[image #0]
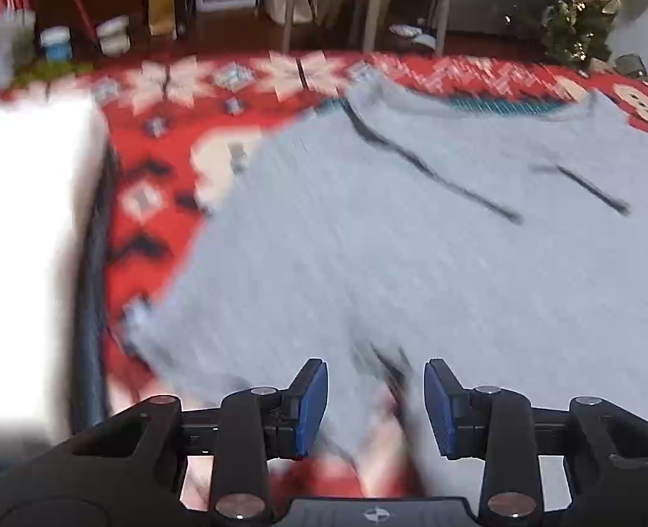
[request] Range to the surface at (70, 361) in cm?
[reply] 18.1 cm.
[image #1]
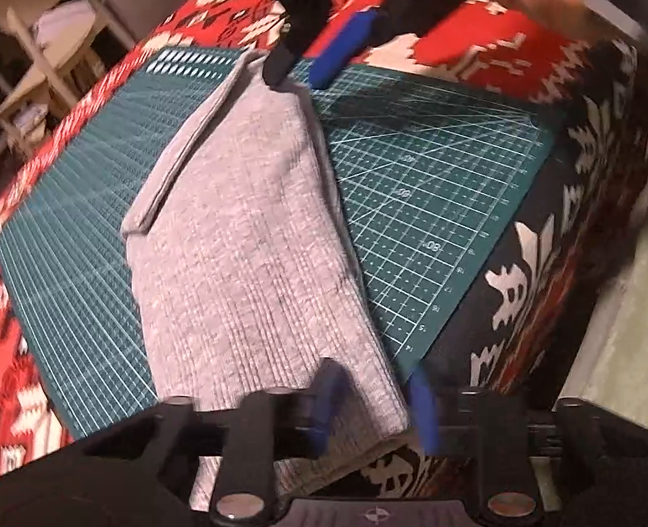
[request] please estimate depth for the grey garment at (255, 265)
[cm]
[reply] 18.9 cm.
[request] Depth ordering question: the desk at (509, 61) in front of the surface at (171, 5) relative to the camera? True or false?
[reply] True.
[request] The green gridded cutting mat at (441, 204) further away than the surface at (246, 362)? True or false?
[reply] True.
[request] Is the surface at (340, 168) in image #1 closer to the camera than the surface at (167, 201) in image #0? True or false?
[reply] True.
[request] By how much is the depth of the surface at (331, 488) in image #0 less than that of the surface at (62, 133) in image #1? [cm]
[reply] 28.6 cm.
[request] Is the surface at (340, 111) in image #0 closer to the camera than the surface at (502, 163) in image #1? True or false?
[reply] False.
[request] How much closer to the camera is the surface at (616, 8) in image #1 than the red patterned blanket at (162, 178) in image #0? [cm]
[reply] 19.9 cm.
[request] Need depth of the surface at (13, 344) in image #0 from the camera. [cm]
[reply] 14.9 cm.
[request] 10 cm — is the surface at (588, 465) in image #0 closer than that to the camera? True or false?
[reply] True.
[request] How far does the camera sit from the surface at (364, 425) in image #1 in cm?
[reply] 15.3 cm.
